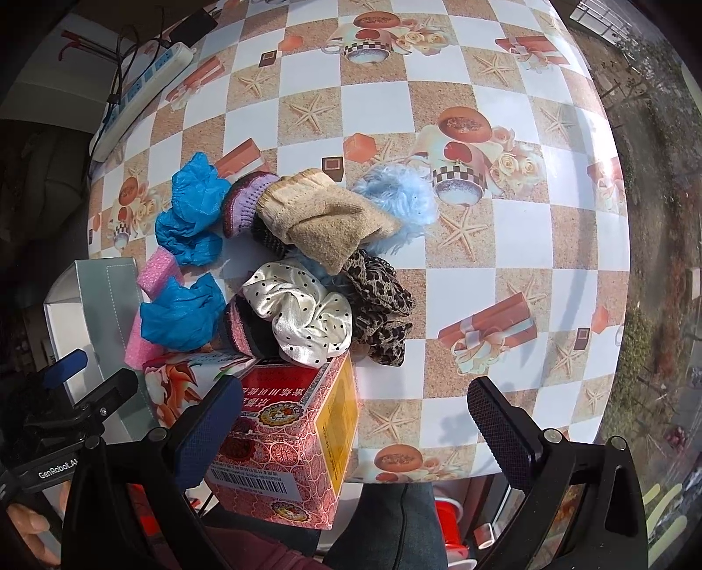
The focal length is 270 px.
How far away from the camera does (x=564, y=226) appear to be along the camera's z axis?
200 mm

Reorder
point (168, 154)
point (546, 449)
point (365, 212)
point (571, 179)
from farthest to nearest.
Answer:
point (168, 154) > point (571, 179) > point (365, 212) > point (546, 449)

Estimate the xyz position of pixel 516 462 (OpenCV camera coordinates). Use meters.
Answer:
(0.051, 0.051, 0.062)

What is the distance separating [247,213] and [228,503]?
8.14 inches

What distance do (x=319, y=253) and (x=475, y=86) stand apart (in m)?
0.24

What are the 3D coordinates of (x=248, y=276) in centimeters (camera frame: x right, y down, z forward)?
(-9.8, -2.1, 24.0)

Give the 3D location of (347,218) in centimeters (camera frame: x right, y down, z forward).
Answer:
(-0.3, -4.3, 14.1)

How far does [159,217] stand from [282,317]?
170mm

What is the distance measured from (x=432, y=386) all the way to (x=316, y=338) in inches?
5.58

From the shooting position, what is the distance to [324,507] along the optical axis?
4.49 inches

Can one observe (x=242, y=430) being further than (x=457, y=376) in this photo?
No

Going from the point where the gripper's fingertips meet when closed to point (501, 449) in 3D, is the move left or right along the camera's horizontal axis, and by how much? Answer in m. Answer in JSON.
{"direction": "right", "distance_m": 0.050}

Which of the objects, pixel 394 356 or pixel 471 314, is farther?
pixel 471 314

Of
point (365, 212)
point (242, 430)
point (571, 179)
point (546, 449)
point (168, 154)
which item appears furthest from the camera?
point (168, 154)

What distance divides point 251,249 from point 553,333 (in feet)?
1.02

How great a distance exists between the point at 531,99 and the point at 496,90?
0.04m

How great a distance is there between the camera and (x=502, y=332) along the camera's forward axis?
228 mm

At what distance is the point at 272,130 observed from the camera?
0.22m

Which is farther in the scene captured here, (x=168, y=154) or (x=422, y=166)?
(x=168, y=154)

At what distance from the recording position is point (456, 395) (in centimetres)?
24.3

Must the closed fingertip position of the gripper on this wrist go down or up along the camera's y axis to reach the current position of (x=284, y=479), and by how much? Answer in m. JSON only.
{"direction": "down", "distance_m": 0.050}

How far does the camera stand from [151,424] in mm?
233

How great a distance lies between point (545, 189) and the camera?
7.76 inches

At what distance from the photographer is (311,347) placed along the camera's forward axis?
163 millimetres

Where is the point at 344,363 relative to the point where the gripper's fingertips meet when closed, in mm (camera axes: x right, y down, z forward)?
(-8, 13, 75)

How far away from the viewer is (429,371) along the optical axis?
0.799 ft

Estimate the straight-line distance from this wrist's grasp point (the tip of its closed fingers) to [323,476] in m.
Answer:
0.06
